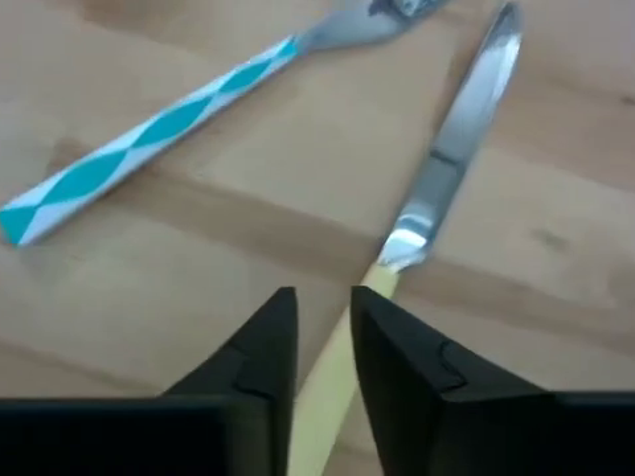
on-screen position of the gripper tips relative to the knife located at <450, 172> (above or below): Below
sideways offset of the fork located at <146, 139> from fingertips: Left by 0.060 metres
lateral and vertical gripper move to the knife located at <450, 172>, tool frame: Right by 0.046 metres; up by 0.022 metres
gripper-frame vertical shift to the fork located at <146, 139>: Up by 0.034 metres
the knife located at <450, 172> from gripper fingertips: 0.076 metres
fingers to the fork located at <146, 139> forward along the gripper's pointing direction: 0.054 metres
